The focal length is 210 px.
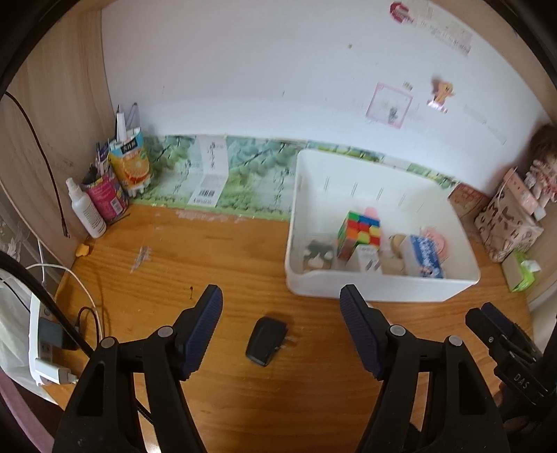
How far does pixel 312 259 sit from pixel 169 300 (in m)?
0.209

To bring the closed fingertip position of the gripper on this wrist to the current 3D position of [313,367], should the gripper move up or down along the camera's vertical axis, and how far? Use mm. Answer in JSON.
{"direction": "down", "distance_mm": 131}

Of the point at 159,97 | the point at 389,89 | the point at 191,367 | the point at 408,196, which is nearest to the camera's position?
the point at 191,367

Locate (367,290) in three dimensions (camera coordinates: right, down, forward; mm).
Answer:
(113, 73, 252)

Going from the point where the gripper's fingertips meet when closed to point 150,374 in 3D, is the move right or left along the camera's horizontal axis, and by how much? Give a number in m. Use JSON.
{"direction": "left", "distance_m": 0.042}

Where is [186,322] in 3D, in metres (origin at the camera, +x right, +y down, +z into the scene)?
(-0.039, 0.038, 0.079)

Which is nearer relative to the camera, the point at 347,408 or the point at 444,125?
the point at 347,408

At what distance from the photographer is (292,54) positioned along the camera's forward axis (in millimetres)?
242

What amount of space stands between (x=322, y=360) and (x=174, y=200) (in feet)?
1.239

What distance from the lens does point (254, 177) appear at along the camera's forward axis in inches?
17.03

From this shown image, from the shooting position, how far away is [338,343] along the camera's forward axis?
0.247 metres

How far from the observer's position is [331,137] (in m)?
0.350

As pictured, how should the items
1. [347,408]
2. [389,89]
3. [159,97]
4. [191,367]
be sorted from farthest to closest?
[159,97], [389,89], [347,408], [191,367]

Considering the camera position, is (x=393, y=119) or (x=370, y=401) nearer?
(x=370, y=401)

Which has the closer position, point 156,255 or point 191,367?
point 191,367

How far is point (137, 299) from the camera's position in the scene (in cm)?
25.6

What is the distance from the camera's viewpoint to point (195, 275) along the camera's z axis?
0.293 metres

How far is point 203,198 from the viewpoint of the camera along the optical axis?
0.393m

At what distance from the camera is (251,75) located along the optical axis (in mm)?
275

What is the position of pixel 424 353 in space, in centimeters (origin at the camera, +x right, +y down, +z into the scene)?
(5.9, 4.9, 6.2)

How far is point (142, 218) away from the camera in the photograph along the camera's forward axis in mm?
353

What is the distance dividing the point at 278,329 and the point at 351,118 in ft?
1.131

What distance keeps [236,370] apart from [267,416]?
0.235ft

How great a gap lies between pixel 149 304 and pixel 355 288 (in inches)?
11.06

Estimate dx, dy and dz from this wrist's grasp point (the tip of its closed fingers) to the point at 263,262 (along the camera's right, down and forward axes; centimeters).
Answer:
(-2.3, 0.9, 18.7)

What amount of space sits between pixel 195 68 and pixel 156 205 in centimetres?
27.0

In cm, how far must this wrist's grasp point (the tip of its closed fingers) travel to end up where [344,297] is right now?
4.2
